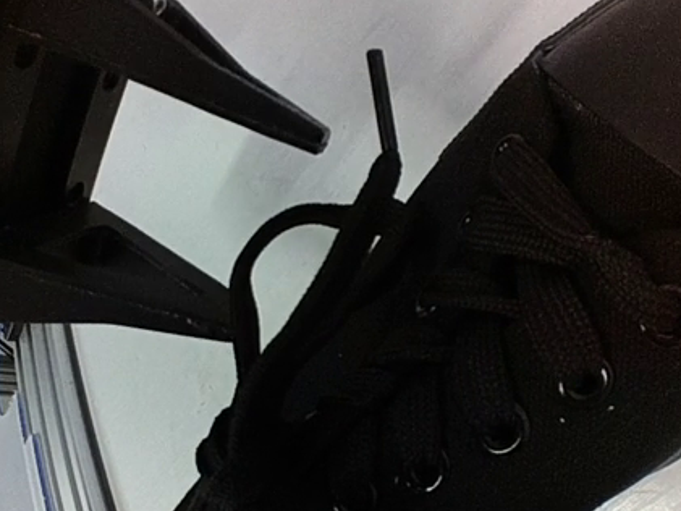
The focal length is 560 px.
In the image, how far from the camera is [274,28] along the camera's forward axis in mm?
244

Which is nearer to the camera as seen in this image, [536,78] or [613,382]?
[613,382]

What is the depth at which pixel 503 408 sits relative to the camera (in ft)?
0.283

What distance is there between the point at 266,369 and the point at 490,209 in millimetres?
53

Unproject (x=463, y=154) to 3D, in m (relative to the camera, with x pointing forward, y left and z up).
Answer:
(0.122, -0.028, 0.023)

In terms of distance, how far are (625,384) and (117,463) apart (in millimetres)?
270

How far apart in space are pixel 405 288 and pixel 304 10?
6.42 inches

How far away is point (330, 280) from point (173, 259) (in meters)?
0.061

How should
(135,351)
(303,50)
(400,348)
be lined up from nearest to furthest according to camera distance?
(400,348)
(303,50)
(135,351)

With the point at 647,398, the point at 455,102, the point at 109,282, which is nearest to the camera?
the point at 647,398

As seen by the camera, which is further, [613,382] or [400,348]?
[400,348]

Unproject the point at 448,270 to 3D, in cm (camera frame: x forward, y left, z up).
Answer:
(11.0, -2.2, -0.3)

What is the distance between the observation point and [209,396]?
0.222 metres

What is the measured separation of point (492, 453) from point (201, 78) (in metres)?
0.096

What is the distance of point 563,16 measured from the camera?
0.145m

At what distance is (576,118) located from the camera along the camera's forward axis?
3.82 inches

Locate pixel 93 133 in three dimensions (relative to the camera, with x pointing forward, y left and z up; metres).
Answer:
(0.158, 0.076, 0.039)

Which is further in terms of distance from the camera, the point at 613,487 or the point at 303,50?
the point at 303,50

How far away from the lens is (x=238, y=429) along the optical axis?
0.096 meters

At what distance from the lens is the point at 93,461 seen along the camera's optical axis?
0.286m

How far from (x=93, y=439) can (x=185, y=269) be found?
7.98 inches

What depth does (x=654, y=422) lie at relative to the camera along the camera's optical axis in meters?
0.077

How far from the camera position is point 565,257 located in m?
0.087
